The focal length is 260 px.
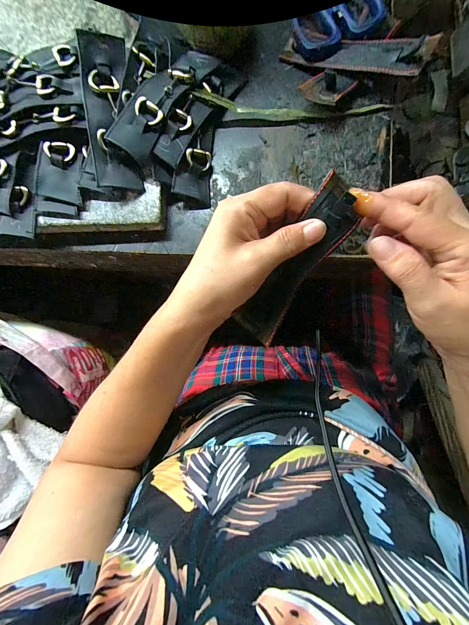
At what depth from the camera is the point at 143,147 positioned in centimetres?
23.6

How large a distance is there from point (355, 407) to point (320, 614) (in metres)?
0.167

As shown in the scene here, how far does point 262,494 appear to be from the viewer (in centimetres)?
19.8

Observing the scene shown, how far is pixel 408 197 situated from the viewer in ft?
0.561

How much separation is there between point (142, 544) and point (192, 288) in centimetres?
18.2

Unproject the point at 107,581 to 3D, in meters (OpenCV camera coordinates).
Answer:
(-0.078, 0.164, 0.158)

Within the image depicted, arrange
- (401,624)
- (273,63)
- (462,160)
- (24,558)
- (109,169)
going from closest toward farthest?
(401,624) < (24,558) < (109,169) < (273,63) < (462,160)

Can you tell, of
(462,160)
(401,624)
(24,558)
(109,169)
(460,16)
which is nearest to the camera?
(401,624)

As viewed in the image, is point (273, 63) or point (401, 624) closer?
point (401, 624)

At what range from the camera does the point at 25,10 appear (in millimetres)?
276

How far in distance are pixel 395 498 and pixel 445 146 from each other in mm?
1321

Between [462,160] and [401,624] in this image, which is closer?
[401,624]

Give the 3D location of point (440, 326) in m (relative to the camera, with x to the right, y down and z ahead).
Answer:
(0.130, 0.009, 0.162)

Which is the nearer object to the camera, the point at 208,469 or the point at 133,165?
the point at 208,469

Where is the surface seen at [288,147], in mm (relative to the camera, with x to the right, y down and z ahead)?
(55, -166, 260)

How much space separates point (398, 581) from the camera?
152mm

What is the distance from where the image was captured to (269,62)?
10.64 inches

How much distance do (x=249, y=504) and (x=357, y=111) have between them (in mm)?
366

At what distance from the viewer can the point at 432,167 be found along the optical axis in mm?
1039

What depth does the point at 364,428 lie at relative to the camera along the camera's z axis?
262mm

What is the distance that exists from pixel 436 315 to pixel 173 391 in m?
0.221

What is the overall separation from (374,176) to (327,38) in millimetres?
141

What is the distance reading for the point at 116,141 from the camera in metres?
0.229
